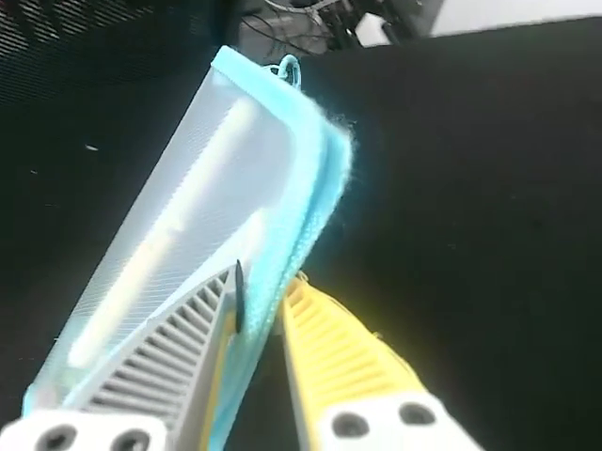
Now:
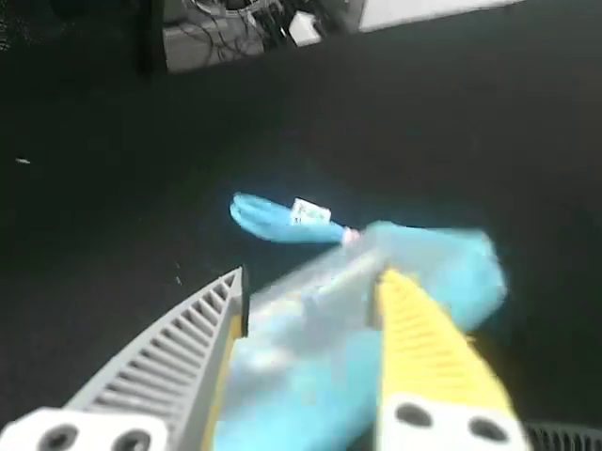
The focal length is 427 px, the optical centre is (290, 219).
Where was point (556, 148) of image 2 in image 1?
out of view
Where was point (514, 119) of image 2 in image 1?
out of view
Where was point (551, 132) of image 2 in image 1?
out of view
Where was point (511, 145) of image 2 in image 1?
out of view
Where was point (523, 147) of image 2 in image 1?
out of view
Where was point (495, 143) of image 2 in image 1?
out of view
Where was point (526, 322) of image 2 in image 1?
out of view
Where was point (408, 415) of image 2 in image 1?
on the gripper
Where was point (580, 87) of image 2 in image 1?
out of view
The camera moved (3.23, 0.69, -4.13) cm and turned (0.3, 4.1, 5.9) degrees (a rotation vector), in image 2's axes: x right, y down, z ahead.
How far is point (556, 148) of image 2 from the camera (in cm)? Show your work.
Same point in image 1: out of view, so can't triangulate
Estimated depth ≈ 40.0 cm
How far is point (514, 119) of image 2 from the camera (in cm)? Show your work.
Same point in image 1: out of view, so can't triangulate
Estimated depth ≈ 41.9 cm
